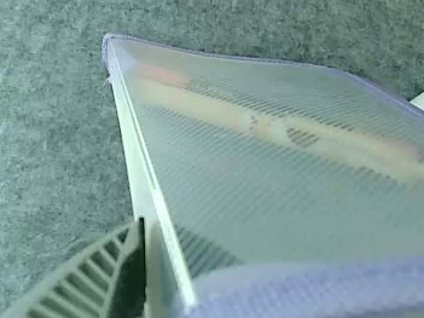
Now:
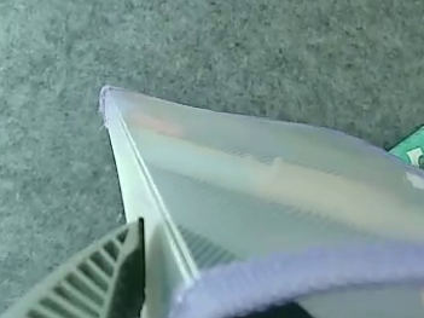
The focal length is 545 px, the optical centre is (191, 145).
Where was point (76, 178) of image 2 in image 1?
[106, 124]
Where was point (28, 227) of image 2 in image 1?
[58, 179]
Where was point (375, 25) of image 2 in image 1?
out of view
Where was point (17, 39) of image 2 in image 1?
out of view
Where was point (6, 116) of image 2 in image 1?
[26, 60]
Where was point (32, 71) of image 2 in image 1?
[50, 9]
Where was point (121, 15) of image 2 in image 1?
out of view
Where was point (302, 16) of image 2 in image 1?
out of view
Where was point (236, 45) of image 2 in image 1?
out of view
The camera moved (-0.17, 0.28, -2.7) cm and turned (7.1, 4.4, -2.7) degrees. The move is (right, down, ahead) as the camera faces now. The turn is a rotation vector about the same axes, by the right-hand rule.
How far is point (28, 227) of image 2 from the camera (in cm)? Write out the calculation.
Same point in image 1: (58, 179)
Lens distortion: small
Corrected for the turn = (58, 179) rotated by (-7.1, -4.4, 2.7) degrees = (7, 242)
Shift in x = 7 - 28 = -21 px
Pixels from centre = 7 - 191 = -184 px
Depth = (focal length * move right - pixels from centre * move ahead) / shift = (545 * (-0.17) - (-184) * (-2.7)) / (-21) = (-92.65 - 496.8) / (-21) = -589.45 / (-21) = 28.1 cm
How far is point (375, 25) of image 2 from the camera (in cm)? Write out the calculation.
Same point in image 1: out of view, so can't triangulate
Estimated depth: about 38.7 cm
